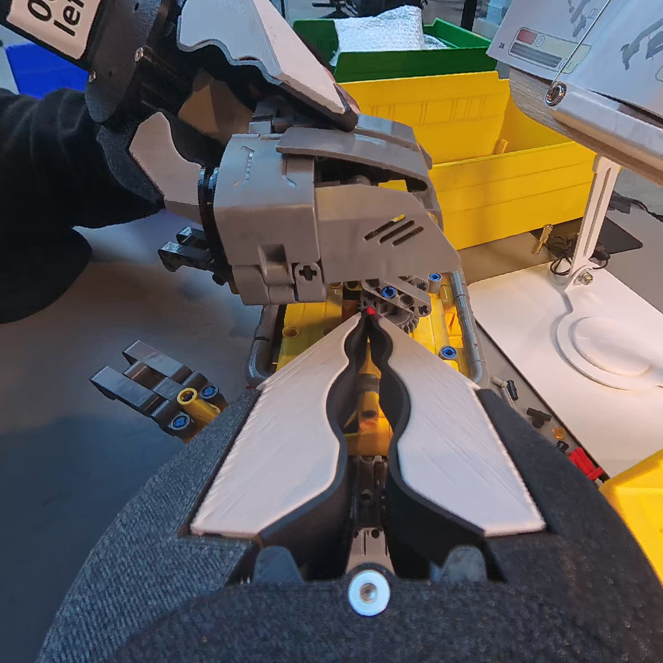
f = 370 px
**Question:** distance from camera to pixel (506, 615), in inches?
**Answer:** 1.8 inches

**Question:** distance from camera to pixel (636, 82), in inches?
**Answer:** 7.0 inches

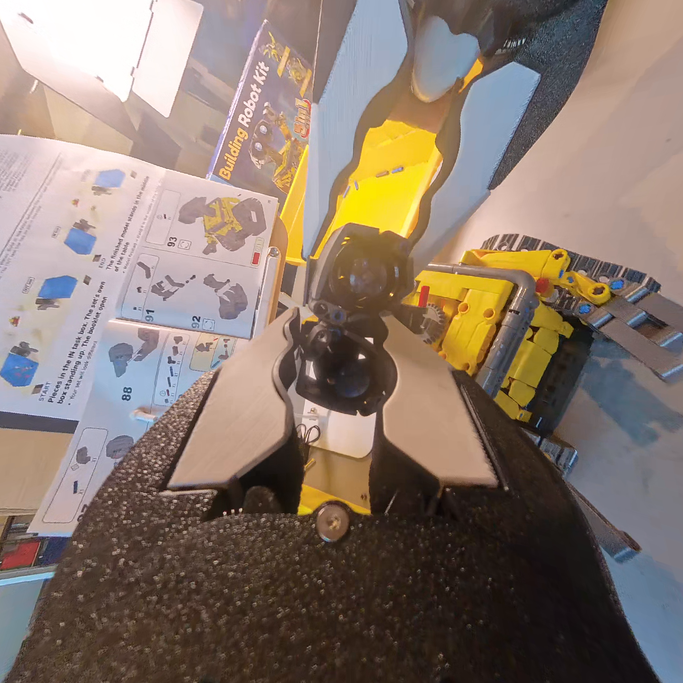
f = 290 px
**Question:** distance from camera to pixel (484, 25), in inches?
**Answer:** 4.2 inches

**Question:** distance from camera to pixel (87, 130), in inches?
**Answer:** 34.3 inches

